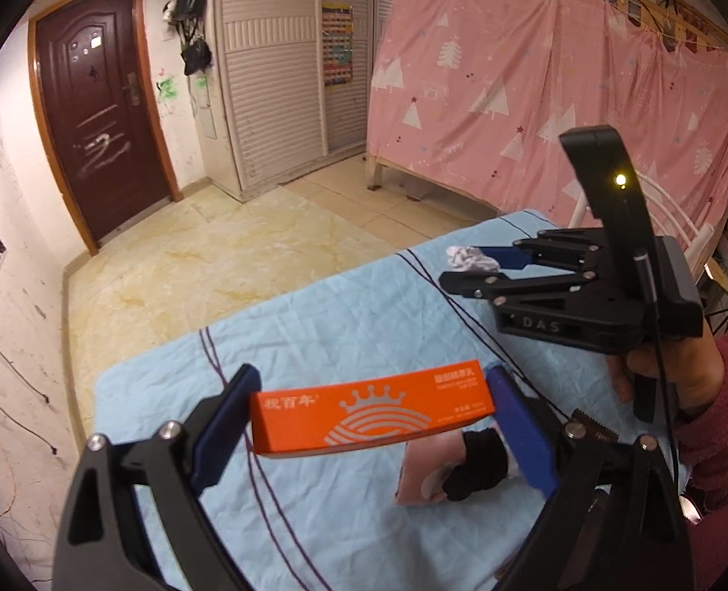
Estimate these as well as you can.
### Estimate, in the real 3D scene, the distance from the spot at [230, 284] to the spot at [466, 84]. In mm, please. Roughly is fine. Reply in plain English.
Straight line: 1516 mm.

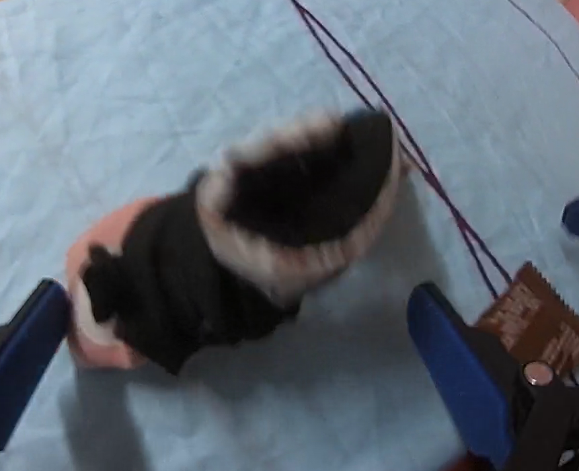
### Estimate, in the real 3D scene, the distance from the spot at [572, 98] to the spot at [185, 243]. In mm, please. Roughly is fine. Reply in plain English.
Straight line: 237 mm.

